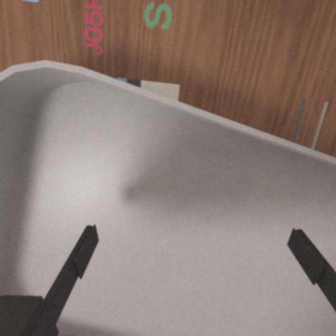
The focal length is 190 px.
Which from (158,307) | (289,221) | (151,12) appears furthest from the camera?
(158,307)

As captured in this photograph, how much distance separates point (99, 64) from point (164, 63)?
0.120 feet

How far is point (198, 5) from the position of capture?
0.102 m

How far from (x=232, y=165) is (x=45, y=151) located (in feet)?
0.378

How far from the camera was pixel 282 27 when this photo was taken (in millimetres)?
104

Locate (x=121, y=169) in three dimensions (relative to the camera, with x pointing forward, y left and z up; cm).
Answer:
(12.2, 2.9, -0.1)

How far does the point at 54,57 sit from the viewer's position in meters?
0.108

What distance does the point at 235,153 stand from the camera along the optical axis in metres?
0.119

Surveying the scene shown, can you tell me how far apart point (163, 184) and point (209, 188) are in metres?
0.030

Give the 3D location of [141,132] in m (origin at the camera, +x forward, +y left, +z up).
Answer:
(0.116, 0.016, 0.021)

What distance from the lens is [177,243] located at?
0.449 ft

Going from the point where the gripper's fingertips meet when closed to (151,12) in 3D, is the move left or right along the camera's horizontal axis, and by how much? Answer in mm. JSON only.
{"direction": "left", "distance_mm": 22}

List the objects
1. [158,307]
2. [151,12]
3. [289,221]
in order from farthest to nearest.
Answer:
[158,307] > [289,221] > [151,12]

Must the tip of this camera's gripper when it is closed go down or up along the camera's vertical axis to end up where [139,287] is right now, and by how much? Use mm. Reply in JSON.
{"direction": "down", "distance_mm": 55}

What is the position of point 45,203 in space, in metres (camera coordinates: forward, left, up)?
(0.129, 0.080, -0.024)

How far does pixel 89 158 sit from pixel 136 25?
7.9 cm

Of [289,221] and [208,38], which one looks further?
[289,221]

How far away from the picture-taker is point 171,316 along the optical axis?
155 mm

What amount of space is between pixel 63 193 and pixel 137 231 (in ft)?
0.180

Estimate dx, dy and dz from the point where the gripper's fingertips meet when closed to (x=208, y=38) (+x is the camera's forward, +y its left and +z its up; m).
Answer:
(0.003, -0.009, 0.106)

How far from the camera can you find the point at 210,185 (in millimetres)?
125

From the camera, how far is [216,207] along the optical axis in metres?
0.129

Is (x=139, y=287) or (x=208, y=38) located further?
(x=139, y=287)

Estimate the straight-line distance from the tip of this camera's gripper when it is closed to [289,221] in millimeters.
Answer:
76

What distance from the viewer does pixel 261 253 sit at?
0.455 feet

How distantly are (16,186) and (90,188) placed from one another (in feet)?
0.154
